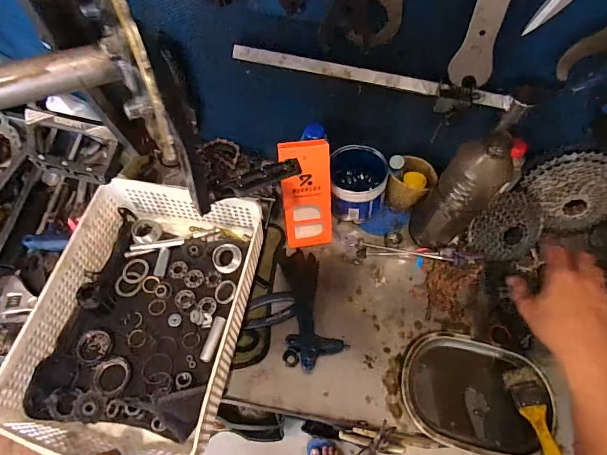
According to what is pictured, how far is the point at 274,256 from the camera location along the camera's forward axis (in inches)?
26.81

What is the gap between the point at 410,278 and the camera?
667 millimetres

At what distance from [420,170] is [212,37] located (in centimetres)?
38.2

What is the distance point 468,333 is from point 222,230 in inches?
16.81

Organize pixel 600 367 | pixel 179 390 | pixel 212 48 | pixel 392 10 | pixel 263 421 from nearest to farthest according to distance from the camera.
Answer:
pixel 600 367 < pixel 392 10 < pixel 179 390 < pixel 212 48 < pixel 263 421

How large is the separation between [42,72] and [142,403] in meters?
0.402

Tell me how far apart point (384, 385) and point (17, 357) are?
18.66 inches

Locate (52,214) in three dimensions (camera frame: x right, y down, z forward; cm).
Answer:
(-43.1, -2.2, 69.0)

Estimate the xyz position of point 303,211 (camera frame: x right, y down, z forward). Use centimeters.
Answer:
(0.1, -2.8, 66.6)

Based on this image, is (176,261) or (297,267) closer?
(176,261)

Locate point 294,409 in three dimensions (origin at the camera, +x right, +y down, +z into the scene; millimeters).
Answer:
(-13, 261, 564)

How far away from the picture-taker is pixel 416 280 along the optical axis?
66.5 centimetres

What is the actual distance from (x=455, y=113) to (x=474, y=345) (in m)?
0.347

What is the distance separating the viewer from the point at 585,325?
1.335 ft

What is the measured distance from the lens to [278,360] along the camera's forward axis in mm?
592

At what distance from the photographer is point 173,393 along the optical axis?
0.495m

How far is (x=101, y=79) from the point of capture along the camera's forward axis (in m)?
0.256

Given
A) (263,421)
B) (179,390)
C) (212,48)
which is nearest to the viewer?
(179,390)

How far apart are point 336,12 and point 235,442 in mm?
1296

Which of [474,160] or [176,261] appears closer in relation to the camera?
[474,160]

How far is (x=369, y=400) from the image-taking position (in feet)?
1.874

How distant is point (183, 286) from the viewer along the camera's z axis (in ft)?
1.896

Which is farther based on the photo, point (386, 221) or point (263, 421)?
point (263, 421)
